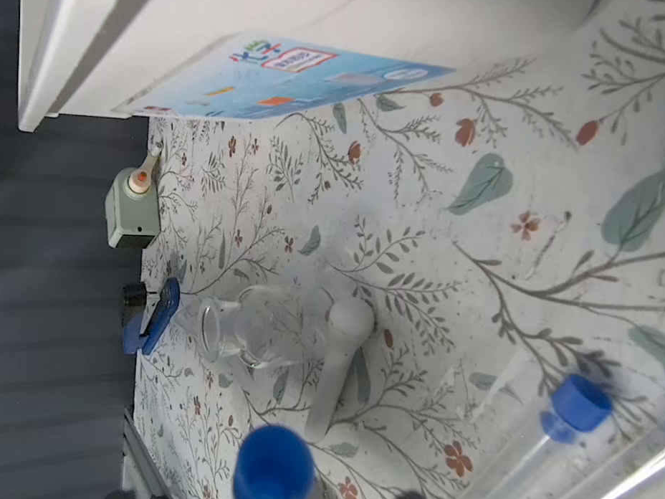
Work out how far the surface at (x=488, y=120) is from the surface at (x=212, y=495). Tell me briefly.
Straight line: 40.1 cm.

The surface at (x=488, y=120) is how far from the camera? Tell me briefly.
Its depth is about 21.8 cm.

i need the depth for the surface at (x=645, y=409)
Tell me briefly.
17.1 cm.

